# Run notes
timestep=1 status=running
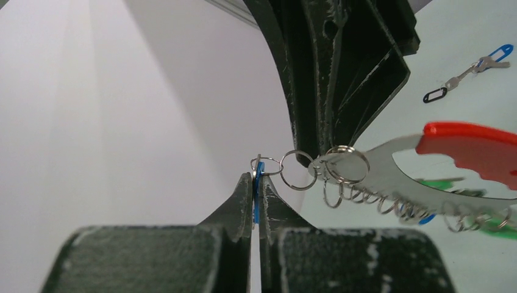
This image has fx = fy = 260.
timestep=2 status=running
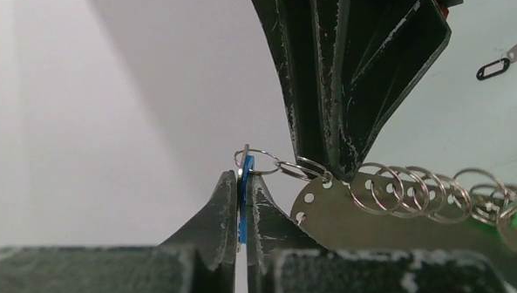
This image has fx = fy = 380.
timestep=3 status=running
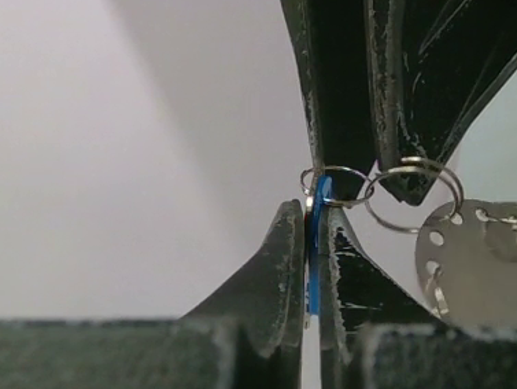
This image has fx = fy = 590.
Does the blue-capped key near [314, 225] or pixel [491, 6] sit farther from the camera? pixel [491, 6]
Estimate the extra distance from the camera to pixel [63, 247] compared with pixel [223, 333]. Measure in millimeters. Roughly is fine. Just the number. 672
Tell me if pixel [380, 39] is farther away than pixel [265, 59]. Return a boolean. false
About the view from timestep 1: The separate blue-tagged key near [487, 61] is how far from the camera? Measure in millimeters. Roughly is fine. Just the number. 423
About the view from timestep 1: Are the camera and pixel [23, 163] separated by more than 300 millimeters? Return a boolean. true
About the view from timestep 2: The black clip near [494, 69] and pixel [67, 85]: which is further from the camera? pixel [67, 85]
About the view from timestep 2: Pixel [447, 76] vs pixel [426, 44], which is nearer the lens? pixel [426, 44]
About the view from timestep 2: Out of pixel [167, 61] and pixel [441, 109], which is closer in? pixel [441, 109]
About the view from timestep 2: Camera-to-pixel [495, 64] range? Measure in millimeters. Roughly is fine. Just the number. 508
